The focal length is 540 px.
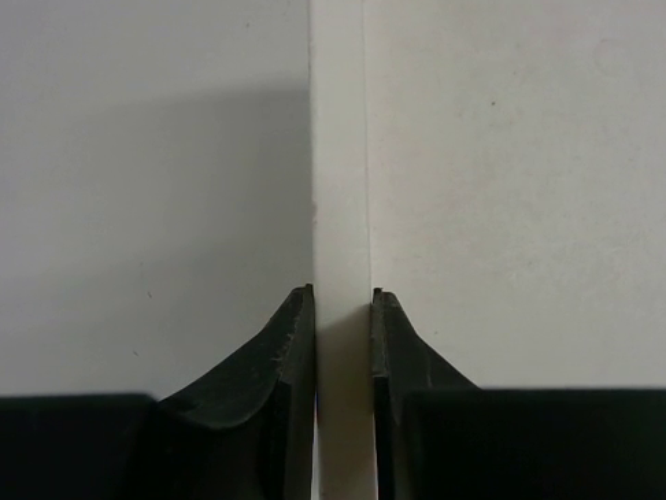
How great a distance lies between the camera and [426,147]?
16.8 centimetres

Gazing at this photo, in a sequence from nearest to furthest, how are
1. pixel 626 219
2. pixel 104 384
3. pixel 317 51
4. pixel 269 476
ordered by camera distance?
pixel 269 476 → pixel 317 51 → pixel 626 219 → pixel 104 384

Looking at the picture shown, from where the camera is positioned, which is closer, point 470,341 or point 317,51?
point 317,51

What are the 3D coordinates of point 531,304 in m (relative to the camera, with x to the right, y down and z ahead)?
(0.063, 0.017, 0.166)

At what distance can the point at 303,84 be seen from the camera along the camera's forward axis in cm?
41.5

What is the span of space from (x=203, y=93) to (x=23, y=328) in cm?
22.2

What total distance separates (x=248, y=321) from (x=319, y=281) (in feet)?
0.940

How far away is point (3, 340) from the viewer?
421 millimetres

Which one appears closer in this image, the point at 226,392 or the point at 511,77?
the point at 226,392

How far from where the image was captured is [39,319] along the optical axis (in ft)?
1.376

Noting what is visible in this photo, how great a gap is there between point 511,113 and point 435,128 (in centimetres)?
2.6

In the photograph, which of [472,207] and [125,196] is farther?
[125,196]

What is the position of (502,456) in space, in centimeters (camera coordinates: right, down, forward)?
(1.0, 1.2, 3.1)

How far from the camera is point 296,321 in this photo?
0.379 ft

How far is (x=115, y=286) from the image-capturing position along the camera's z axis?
16.42 inches

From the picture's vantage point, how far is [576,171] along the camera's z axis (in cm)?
16.6

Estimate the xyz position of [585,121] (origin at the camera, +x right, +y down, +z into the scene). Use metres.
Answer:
(0.082, -0.042, 0.167)

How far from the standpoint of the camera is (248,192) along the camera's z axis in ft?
1.360

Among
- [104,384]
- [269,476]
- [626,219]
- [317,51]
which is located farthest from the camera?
[104,384]

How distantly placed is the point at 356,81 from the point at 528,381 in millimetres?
106

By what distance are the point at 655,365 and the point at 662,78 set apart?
9.4cm

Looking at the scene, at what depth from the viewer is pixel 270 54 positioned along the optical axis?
0.417 metres

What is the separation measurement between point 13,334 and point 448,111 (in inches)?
15.33
